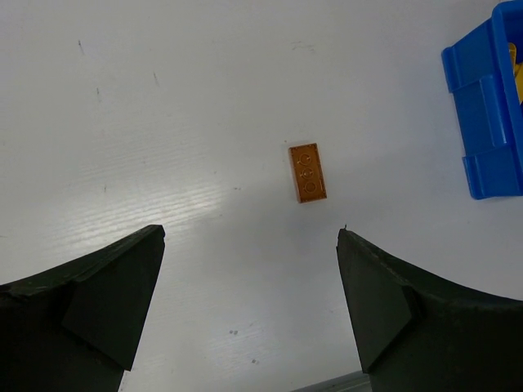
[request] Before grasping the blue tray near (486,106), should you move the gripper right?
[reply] yes
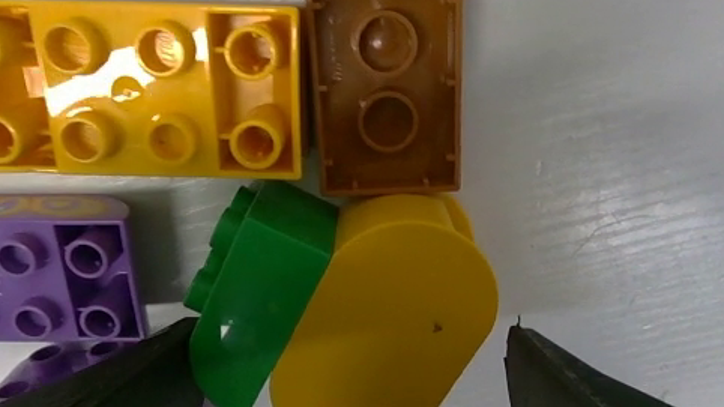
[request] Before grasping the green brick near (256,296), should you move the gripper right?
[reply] no
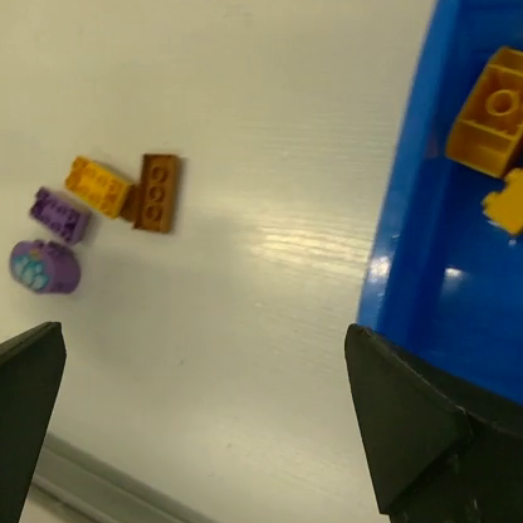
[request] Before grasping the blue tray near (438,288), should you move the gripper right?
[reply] yes
